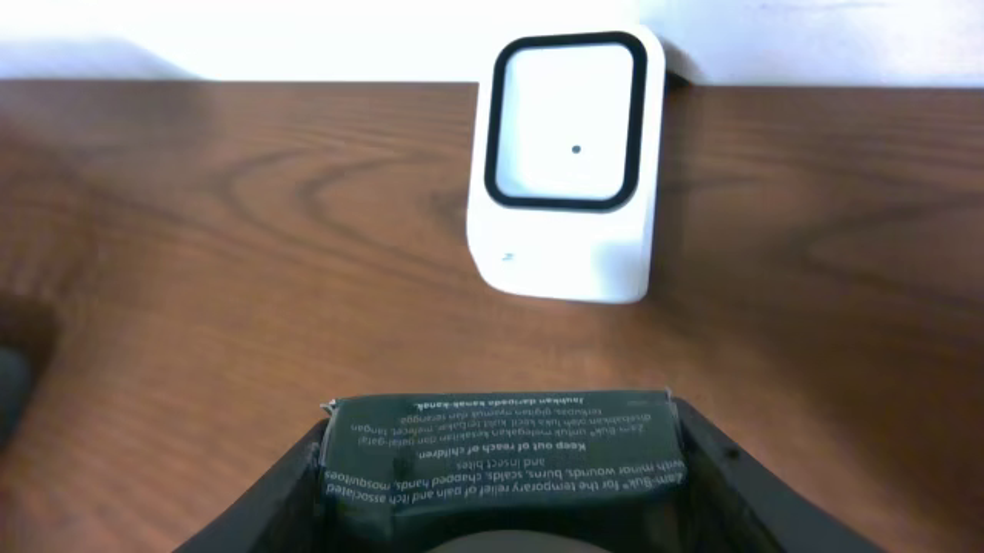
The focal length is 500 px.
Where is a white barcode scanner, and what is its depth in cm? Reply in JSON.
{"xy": [565, 155], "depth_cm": 22.8}
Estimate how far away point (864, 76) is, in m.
0.252
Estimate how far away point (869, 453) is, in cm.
21.6
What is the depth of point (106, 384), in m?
0.336
